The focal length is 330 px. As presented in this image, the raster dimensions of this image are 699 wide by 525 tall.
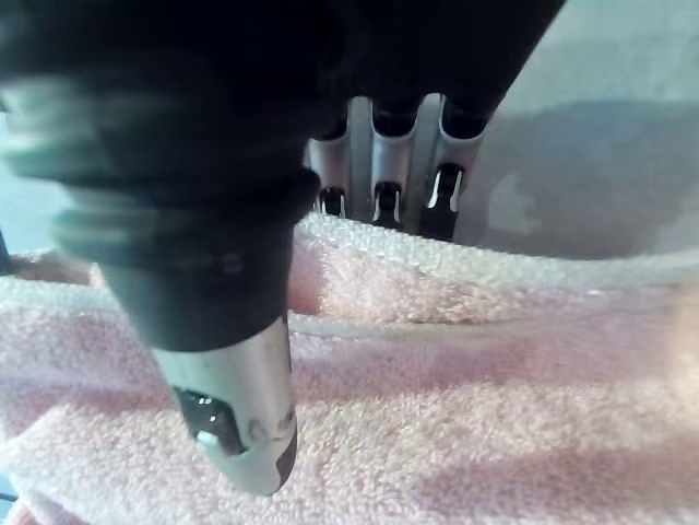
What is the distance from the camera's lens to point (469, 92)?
76 millimetres

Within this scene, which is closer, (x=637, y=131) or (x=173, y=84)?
(x=173, y=84)

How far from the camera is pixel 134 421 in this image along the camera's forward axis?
106mm

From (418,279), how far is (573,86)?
0.262 feet

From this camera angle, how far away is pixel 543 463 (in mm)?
96

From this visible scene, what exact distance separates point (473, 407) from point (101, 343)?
0.372 feet

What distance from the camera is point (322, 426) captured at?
0.342 ft

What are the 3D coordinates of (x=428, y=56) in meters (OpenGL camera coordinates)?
(0.016, 0.041, -0.061)

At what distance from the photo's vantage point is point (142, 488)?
0.106 meters

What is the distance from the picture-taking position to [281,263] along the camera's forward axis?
0.060m

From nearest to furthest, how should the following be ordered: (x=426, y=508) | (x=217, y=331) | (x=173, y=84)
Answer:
(x=173, y=84), (x=217, y=331), (x=426, y=508)

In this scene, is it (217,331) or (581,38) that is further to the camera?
(581,38)

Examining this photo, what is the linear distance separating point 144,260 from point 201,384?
2.7 centimetres

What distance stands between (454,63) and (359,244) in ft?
0.164

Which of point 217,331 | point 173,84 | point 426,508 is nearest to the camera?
point 173,84

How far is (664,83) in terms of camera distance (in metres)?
0.099

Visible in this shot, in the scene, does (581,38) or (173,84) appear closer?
(173,84)

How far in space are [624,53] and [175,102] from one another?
131 mm

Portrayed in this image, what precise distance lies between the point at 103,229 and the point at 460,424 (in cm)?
10.3

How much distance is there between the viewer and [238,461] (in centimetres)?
7.2

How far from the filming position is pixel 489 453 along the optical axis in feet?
0.322

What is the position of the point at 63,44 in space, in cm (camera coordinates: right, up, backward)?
(-3.0, 2.5, -3.4)

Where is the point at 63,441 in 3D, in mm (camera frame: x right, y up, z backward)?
(-91, -54, -107)
